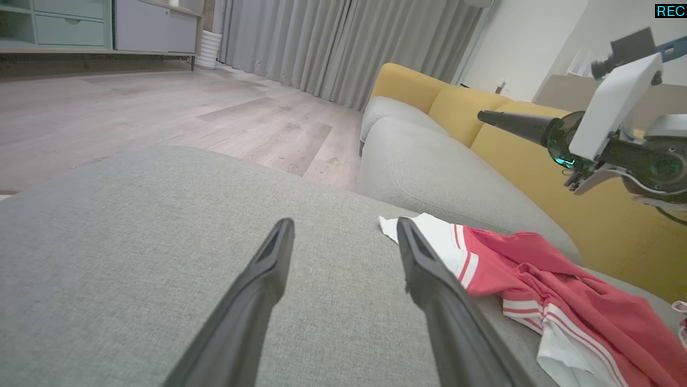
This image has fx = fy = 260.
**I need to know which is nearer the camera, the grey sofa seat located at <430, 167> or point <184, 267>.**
point <184, 267>

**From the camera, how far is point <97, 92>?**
134.3 centimeters

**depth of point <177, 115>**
142.3 centimeters

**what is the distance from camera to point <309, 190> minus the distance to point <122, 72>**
-138.9 centimeters

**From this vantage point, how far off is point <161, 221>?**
23.9 centimeters

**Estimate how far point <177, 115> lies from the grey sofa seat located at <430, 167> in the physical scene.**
139.7 centimeters

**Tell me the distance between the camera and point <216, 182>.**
32.4 centimeters

